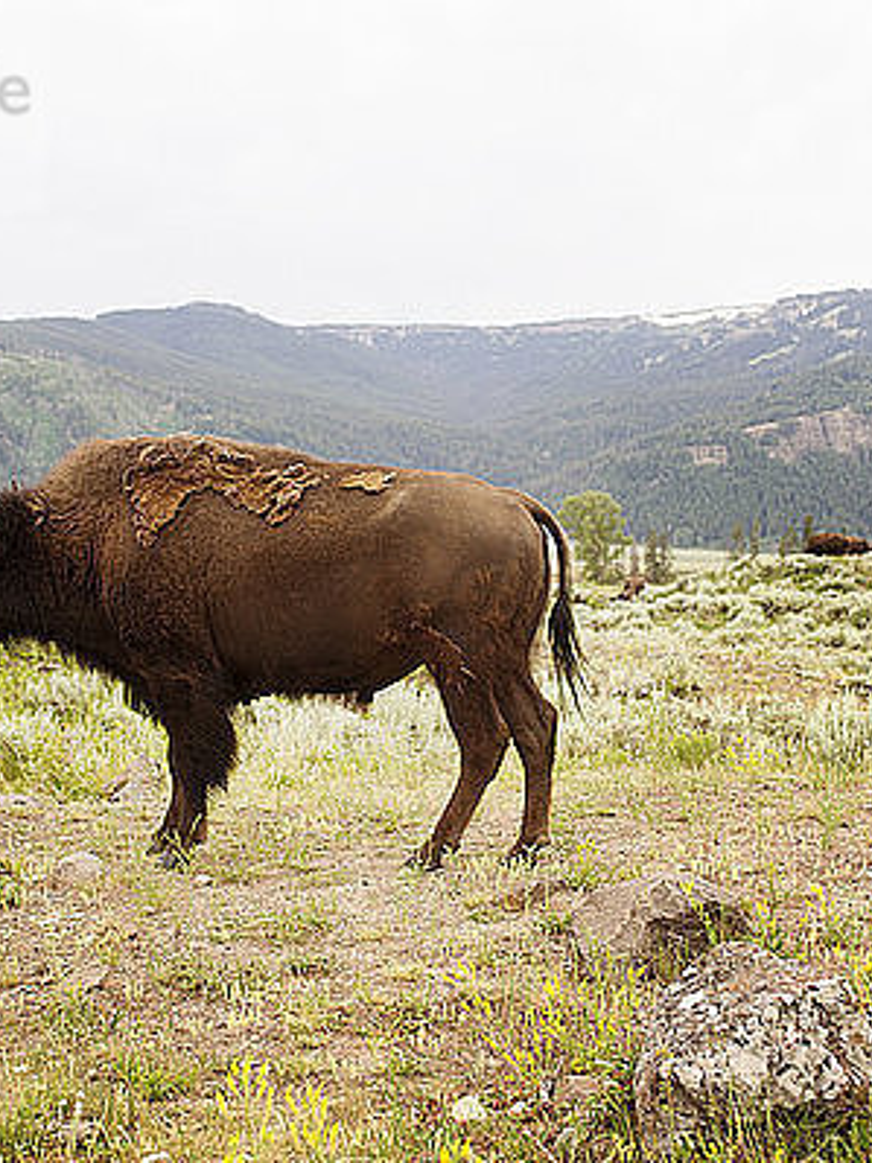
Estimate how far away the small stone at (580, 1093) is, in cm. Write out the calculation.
Opposite edges: (553, 1088), (608, 1088)
Actual span ~ 19.3 cm
Span in the image = 608 - 553 = 55 px
Focal length ~ 1010 px
Depth = focal length * actual span / span in the image = 1010 * 19.3 / 55 = 354.4 cm
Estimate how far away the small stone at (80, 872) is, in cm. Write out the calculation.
Opposite edges: (50, 874), (103, 872)
Actual span ~ 34.9 cm
Span in the image = sqrt((103 - 50)**2 + (874 - 872)**2) = 53 px
Depth = focal length * actual span / span in the image = 1010 * 34.9 / 53 = 665.1 cm
